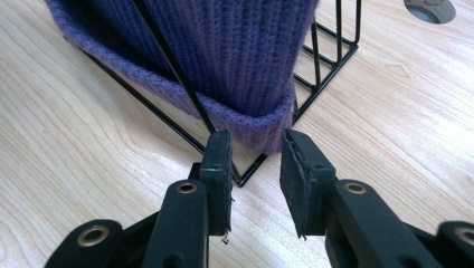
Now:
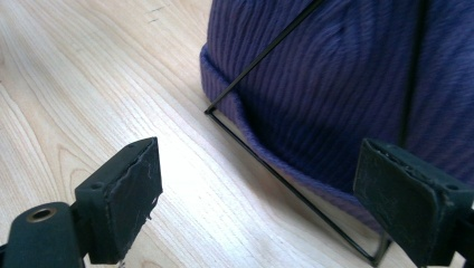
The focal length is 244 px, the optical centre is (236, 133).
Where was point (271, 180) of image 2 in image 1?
[134, 105]
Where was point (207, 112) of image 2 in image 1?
[66, 36]
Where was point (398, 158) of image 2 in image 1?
on the gripper
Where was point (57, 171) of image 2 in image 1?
out of view
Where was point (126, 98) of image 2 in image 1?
out of view
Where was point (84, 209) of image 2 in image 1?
on the gripper
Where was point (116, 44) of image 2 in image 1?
out of view
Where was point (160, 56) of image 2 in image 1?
out of view
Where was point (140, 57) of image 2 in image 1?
out of view
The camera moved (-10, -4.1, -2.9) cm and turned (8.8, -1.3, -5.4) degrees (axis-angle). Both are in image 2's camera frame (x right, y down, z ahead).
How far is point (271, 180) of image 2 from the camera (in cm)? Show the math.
Match in image 1: (134, 105)
Lens distortion: small
Corrected for the turn = (134, 105) rotated by (-8.8, 1.3, 5.4) degrees = (143, 134)
Disparity in x = 143 − 271 = -128 px
Pixels from centre = 143 − 236 = -93 px
Depth = (focal length × move right − pixels from centre × move ahead) ÷ disparity = (244 × (-10) − (-93) × (-2.9)) ÷ (-128) = (-2440 − 269.7) ÷ (-128) = -2709.7 ÷ (-128) = 21.2 cm
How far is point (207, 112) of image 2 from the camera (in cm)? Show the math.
Match in image 1: (66, 36)
Lens distortion: small
Corrected for the turn = (66, 36) rotated by (-8.8, 1.3, 5.4) degrees = (90, 64)
Disparity in x = 90 − 207 = -117 px
Pixels from centre = 90 − 236 = -146 px
Depth = (focal length × move right − pixels from centre × move ahead) ÷ disparity = (244 × (-10) − (-146) × (-2.9)) ÷ (-117) = (-2440 − 423.4) ÷ (-117) = -2863.4 ÷ (-117) = 24.5 cm
